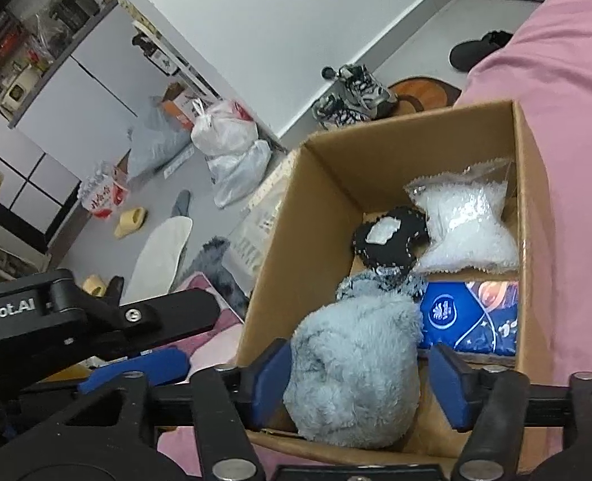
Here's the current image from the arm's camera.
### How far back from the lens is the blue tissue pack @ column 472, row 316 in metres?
0.2 m

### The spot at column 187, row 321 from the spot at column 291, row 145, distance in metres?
1.1 m

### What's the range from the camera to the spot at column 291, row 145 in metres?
1.2 m

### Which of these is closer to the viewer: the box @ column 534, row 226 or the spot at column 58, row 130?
The box @ column 534, row 226

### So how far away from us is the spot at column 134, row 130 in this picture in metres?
1.9 m

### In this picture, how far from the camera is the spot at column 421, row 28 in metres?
1.2 m

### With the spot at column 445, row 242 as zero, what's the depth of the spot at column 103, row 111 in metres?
1.7 m

